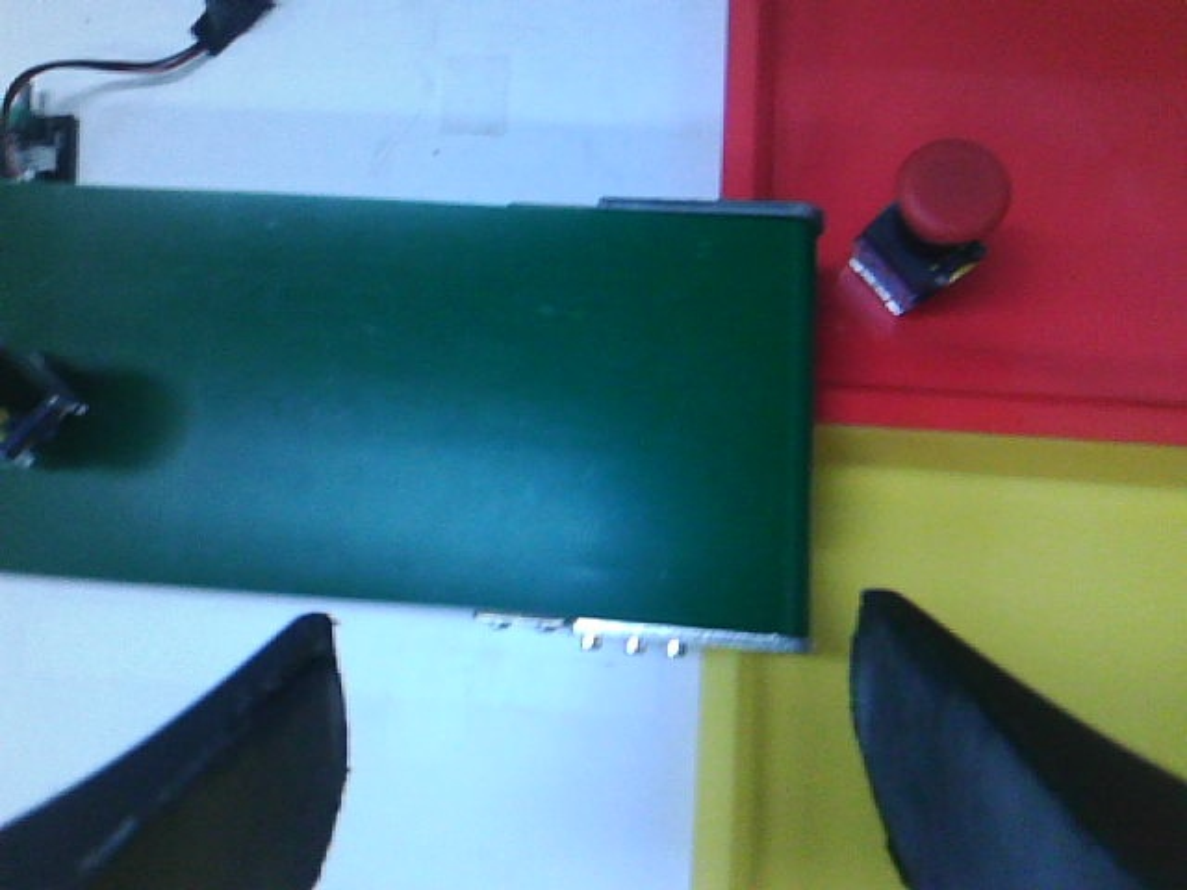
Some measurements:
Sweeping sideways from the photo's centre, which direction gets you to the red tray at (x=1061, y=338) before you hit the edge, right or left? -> Right.
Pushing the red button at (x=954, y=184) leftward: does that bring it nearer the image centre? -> Yes.
